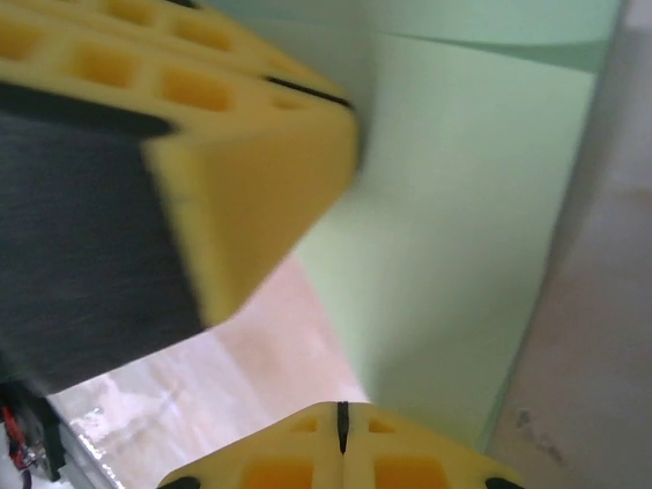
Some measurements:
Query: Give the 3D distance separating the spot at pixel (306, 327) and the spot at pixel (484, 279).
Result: 0.049 m
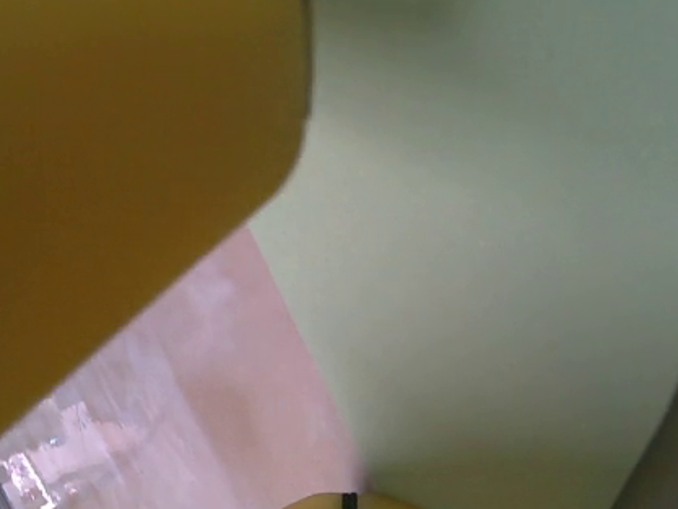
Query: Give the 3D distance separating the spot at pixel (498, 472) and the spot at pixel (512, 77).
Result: 0.043 m
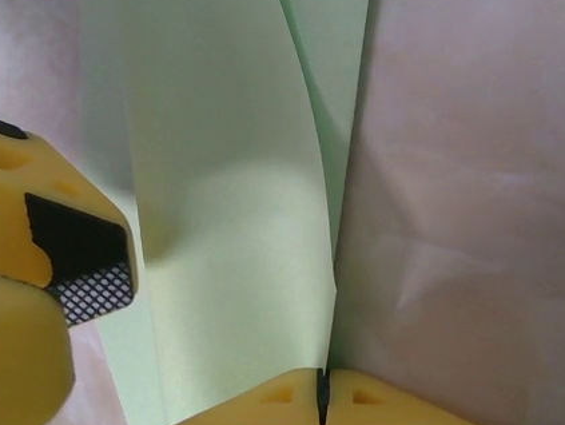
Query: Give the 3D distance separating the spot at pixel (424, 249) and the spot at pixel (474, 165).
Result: 0.015 m
